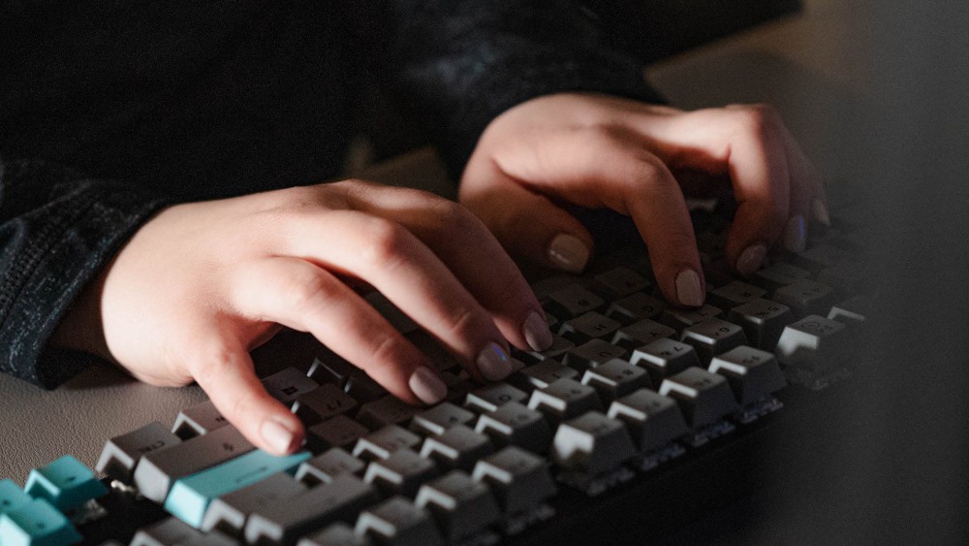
The distance from the camera to the teal keycap at (x=225, y=482) is 35.9 cm.
Going straight from the gray keycap at (x=187, y=460) to the teal keycap at (x=225, y=482) covers 1.6 cm.
Of point (x=78, y=40) and point (x=265, y=263), the lower depth value goes to point (x=265, y=263).
Comparing point (x=202, y=247) and the gray keycap at (x=187, y=460), the more distant object is point (x=202, y=247).
The distance of point (x=322, y=267) from point (x=78, y=40) is about 18.2 cm.
